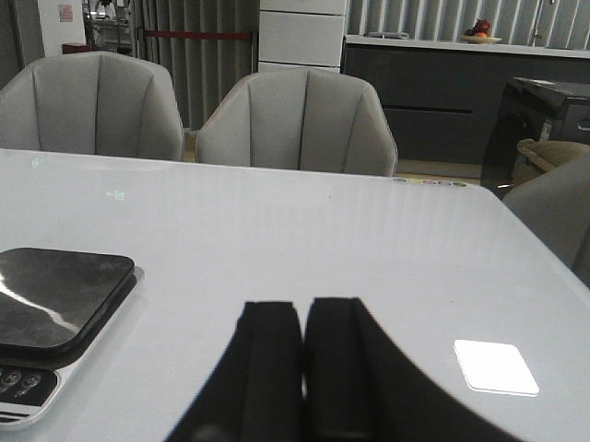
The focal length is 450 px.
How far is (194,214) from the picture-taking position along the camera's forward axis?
66.3 cm

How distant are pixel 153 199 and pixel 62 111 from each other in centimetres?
62.1

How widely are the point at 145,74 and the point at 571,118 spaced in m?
1.417

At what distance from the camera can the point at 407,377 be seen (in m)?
0.083

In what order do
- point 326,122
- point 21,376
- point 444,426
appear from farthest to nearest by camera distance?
1. point 326,122
2. point 21,376
3. point 444,426

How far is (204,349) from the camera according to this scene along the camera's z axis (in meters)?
0.393

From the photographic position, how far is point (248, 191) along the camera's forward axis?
0.760m

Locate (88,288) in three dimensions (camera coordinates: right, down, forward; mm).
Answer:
(-179, 69, 403)

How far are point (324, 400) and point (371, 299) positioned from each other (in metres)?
0.410

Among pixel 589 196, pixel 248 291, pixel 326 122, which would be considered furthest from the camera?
pixel 326 122

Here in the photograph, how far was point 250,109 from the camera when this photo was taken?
1.146m

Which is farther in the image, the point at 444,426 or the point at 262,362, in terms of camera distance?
the point at 262,362

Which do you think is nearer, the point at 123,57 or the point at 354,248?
the point at 354,248

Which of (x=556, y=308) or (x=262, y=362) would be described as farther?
(x=556, y=308)

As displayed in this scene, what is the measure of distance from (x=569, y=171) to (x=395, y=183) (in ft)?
0.904

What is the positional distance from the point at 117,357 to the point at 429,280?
0.338 metres

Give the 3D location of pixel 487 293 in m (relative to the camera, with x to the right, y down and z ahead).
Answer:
(0.215, 0.092, 0.505)

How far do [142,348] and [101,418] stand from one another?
0.243ft

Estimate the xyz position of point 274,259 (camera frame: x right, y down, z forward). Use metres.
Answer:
(-0.022, 0.059, 0.550)

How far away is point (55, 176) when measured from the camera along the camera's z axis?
781 millimetres

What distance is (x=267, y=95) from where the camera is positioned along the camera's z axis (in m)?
1.153

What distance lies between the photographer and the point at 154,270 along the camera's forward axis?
1.676ft

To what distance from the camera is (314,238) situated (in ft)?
1.992
